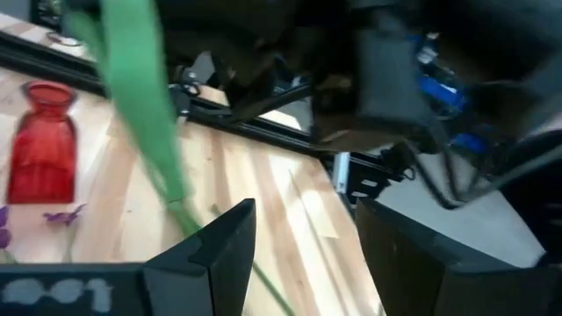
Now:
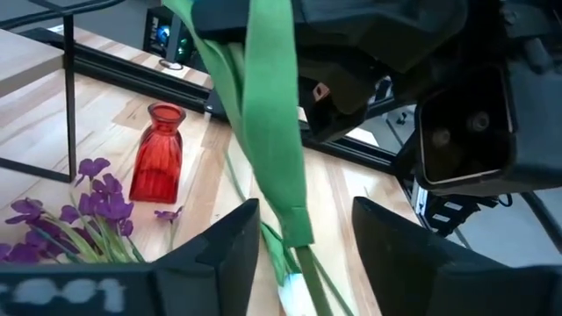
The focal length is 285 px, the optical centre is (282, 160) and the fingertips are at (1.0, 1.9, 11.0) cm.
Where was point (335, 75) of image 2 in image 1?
[223, 48]
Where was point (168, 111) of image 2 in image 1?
[52, 92]
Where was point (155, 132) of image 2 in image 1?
[37, 119]
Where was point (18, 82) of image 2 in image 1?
out of view
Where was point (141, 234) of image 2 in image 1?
[25, 244]
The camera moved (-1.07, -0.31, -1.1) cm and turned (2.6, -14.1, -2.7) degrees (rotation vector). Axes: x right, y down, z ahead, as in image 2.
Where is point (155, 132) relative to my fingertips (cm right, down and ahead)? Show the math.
In image 1: (37, 119)
Lens distortion: small, but the parallax is too slight for a reliable depth
Depth by eye: about 29.7 cm
Right of the camera = (x - centre x) * depth / focal length = (155 - 282) * 29.7 / 285 = -13.2 cm
Down from the camera = (y - centre y) * depth / focal length = (132 - 160) * 29.7 / 285 = -2.9 cm
From the fingertips = (right, down, depth) - fingertips = (-13.2, -2.9, 29.7) - (1.0, 1.9, 11.0) = (-14.2, -4.8, 18.7) cm
Would closing now pinch that exact spot? no
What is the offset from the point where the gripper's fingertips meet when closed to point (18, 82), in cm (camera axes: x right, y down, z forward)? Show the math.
In image 1: out of view, so can't triangulate
Depth by eye: about 19.5 cm
Right of the camera: about -18.4 cm
Down from the camera: about -5.4 cm
From the fingertips = (right, down, depth) - fingertips = (-18.4, -5.4, 19.5) - (1.0, 1.9, 11.0) = (-19.4, -7.3, 8.5) cm
Would closing now pinch that exact spot? no
